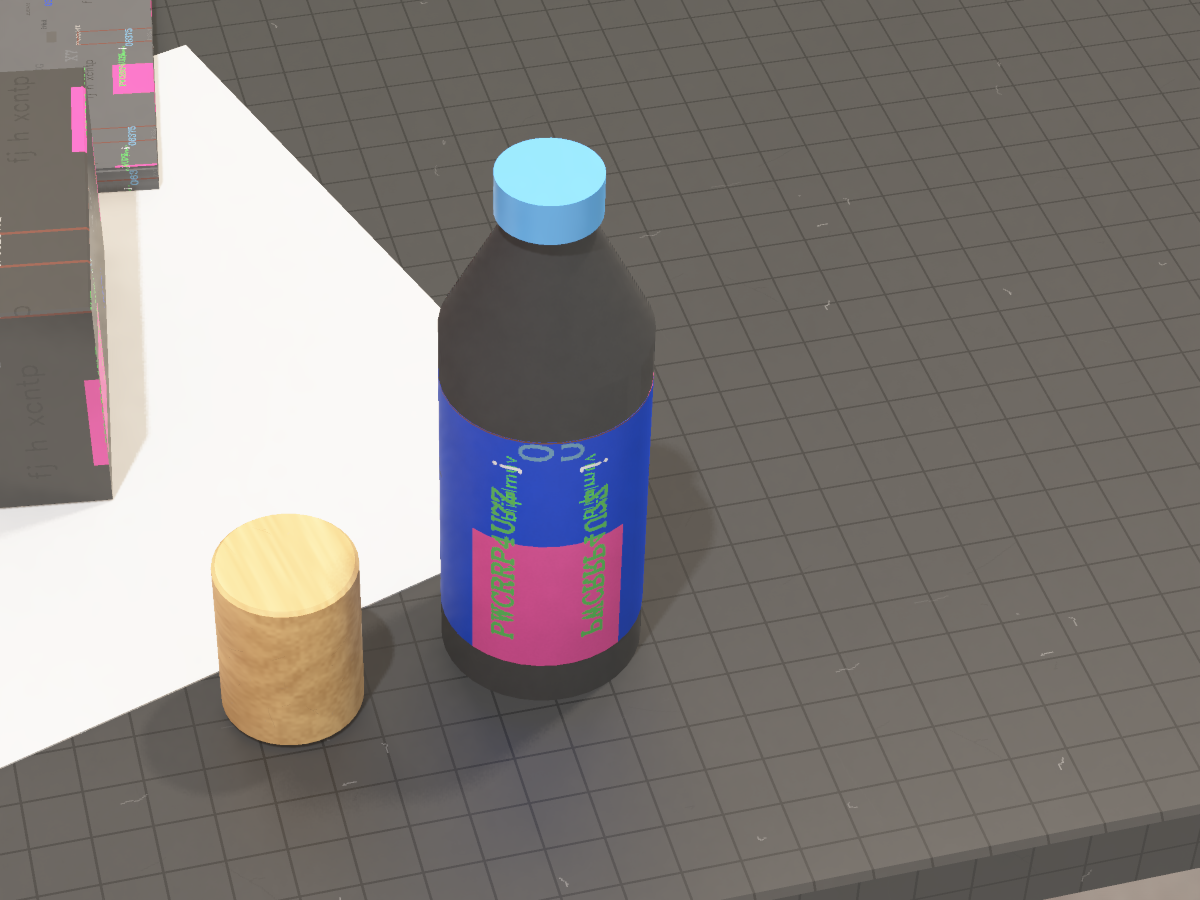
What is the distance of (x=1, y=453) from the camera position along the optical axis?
3.077 feet

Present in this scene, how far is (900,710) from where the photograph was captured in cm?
90.1

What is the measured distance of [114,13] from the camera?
113.9cm

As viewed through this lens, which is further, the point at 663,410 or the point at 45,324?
the point at 663,410

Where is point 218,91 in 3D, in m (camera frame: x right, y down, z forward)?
(-0.141, -0.133, 1.121)

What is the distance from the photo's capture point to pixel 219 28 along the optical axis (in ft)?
3.780

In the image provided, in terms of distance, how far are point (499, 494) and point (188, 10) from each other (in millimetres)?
384

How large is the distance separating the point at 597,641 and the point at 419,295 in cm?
19.3

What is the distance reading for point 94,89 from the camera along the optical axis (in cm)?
110.3

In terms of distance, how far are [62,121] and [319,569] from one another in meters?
0.202

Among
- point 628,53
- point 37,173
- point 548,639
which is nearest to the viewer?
point 548,639

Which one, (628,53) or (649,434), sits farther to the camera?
(628,53)

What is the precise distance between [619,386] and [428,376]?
0.622ft

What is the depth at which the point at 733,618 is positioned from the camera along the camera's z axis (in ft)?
3.044

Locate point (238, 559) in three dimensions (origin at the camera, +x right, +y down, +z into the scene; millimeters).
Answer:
(-103, 31, 861)

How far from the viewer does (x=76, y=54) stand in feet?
3.671

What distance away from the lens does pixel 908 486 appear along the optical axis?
38.33 inches

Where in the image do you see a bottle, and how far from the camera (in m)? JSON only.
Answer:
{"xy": [544, 436], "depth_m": 0.829}
